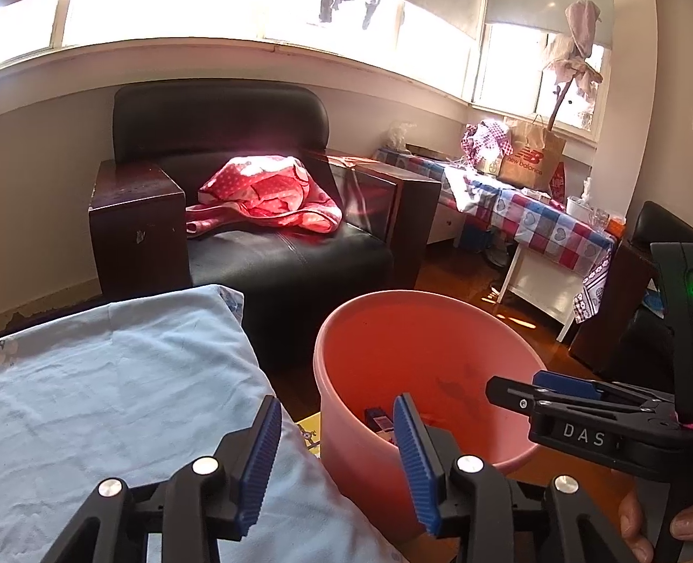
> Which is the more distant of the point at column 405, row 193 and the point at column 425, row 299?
point at column 405, row 193
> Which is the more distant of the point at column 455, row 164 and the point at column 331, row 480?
point at column 455, row 164
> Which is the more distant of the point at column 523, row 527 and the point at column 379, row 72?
point at column 379, row 72
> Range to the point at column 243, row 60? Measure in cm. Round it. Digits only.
102
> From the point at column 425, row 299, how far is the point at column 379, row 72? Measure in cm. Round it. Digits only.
152
